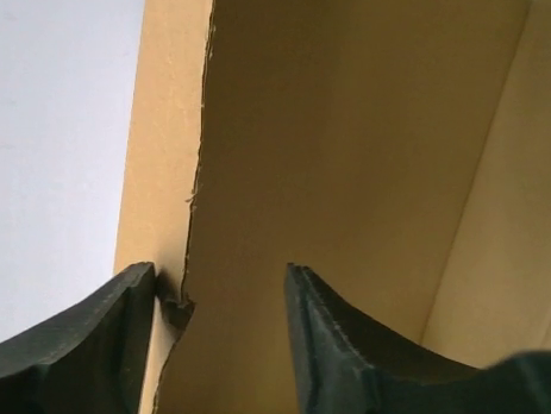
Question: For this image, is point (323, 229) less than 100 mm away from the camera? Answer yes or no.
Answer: no

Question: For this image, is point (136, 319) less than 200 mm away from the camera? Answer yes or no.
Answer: yes

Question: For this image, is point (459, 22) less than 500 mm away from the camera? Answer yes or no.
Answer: yes

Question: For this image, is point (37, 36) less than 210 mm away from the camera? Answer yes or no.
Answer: no

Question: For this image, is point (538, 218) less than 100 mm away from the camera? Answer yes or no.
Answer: no

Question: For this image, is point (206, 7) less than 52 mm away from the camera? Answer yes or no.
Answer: no

